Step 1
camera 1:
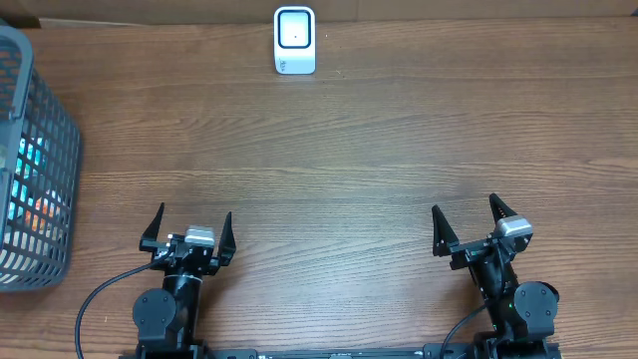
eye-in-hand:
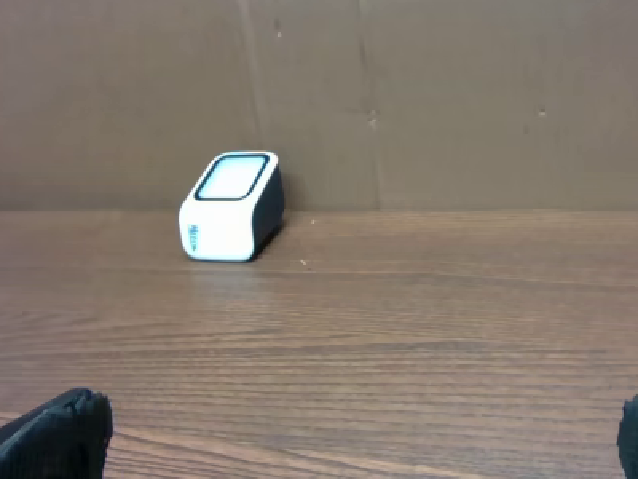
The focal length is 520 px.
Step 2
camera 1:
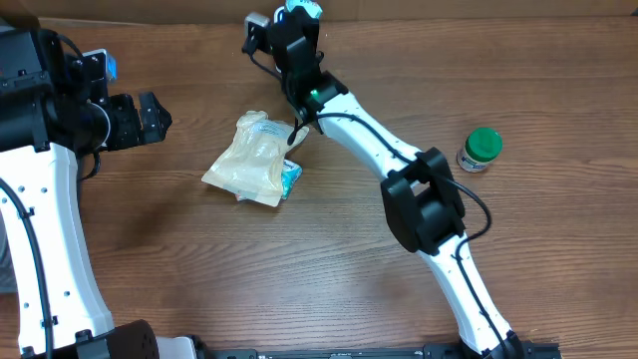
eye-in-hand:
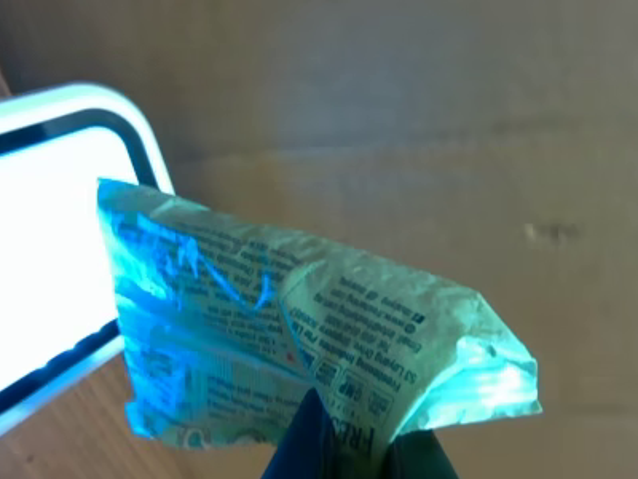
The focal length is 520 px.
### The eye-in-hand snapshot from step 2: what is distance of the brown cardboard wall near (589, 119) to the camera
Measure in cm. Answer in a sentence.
The z-distance from the camera to the brown cardboard wall near (589, 119) is 17.4 cm.

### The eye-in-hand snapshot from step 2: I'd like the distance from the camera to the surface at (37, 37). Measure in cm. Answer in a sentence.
Relative to the camera, the surface at (37, 37) sits at a depth of 23.1 cm.

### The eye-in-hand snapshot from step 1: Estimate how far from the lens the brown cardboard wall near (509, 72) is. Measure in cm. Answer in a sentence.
The distance between the lens and the brown cardboard wall near (509, 72) is 53.3 cm.

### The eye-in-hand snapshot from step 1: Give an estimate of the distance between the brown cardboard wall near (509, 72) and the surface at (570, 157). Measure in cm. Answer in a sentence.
The surface at (570, 157) lies at a distance from the brown cardboard wall near (509, 72) of about 11.7 cm.

